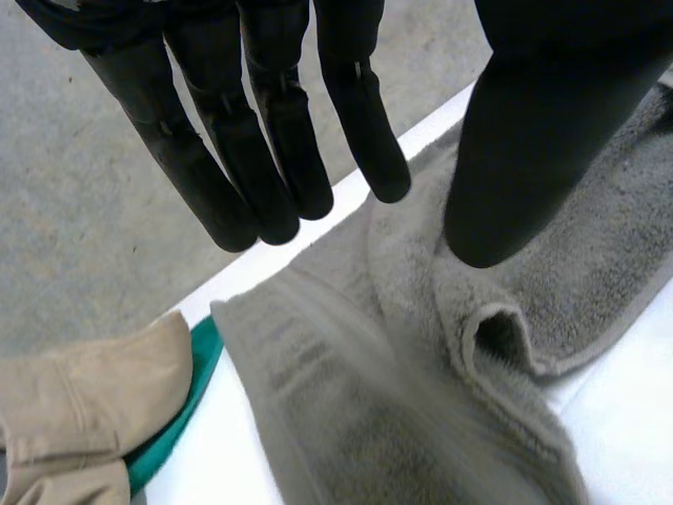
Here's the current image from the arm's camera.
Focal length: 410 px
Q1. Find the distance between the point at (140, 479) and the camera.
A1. approximately 25.2 centimetres

